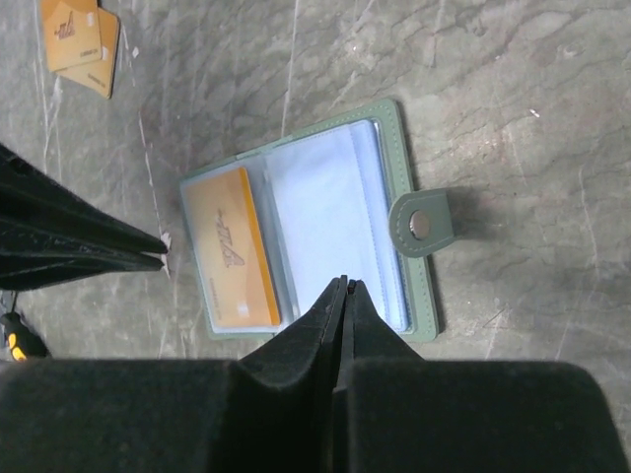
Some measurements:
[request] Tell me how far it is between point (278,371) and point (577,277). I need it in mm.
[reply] 122 millimeters
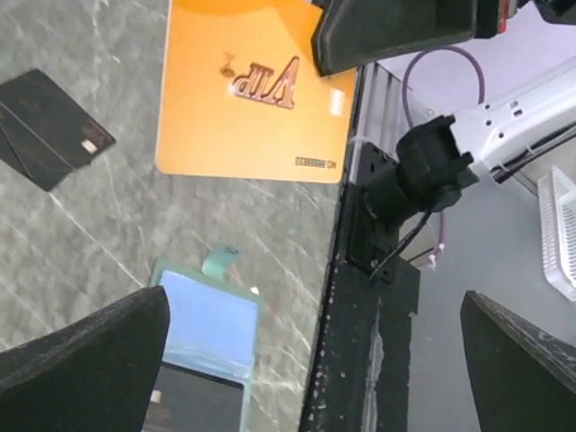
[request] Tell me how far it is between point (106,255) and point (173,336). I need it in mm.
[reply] 85 millimeters
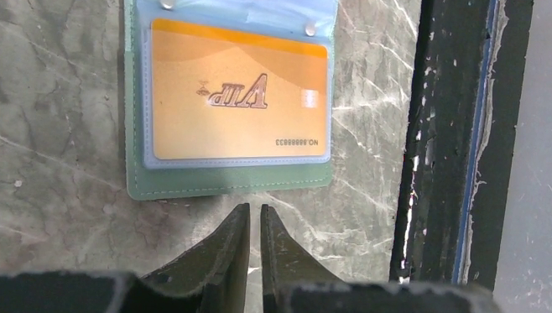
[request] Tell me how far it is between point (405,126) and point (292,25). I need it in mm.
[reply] 106 millimeters
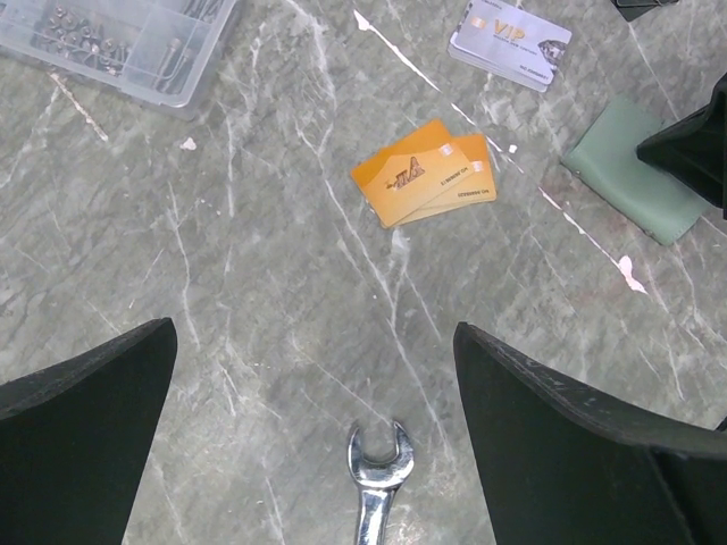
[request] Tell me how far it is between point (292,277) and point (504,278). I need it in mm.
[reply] 163 millimeters
